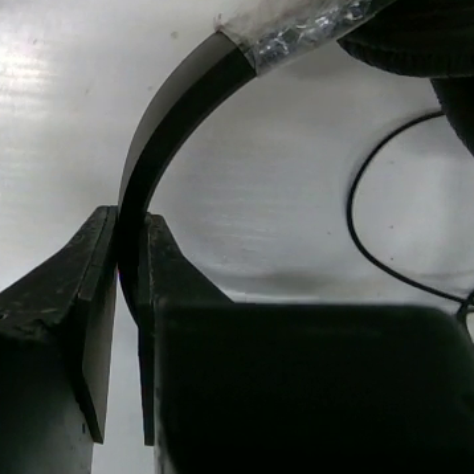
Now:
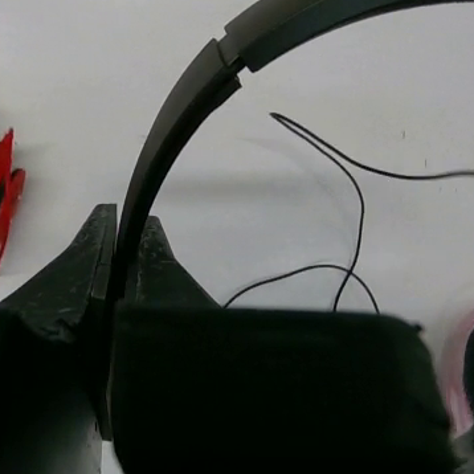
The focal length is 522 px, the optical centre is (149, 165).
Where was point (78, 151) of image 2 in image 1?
out of view
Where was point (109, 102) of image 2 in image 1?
out of view
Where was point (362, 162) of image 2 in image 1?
out of view
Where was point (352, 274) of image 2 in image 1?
out of view
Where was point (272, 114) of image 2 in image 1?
out of view
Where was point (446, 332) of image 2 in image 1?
out of view
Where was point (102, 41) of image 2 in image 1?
out of view
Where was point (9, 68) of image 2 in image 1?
out of view
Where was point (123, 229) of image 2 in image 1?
on the gripper
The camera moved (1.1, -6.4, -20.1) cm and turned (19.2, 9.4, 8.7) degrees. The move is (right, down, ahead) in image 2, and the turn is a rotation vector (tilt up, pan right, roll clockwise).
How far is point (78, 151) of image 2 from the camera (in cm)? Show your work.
Match in image 1: out of view, so can't triangulate
Estimated depth ≈ 42.5 cm
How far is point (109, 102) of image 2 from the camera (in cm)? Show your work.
Match in image 1: out of view, so can't triangulate
Estimated depth ≈ 44.1 cm
